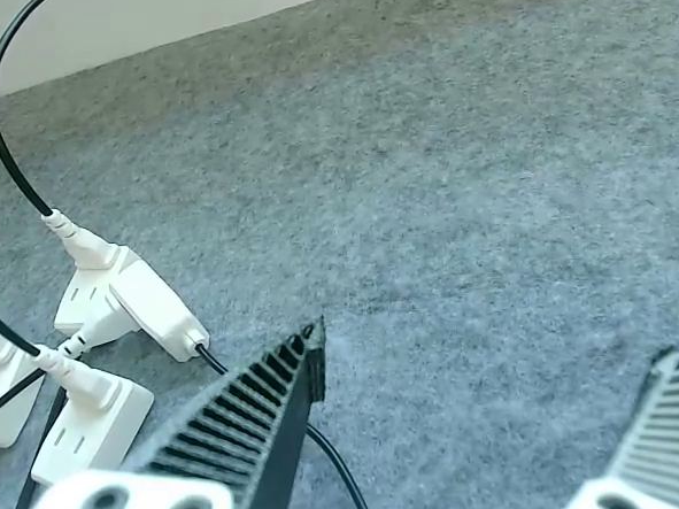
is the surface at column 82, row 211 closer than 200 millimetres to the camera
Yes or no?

No.

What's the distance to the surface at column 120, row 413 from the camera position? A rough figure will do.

218 millimetres.

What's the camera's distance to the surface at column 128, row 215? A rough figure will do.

321 millimetres.

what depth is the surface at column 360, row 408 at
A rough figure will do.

205 millimetres.

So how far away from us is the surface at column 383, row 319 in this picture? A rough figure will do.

225 millimetres.

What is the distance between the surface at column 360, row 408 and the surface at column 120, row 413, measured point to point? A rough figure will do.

100 millimetres.

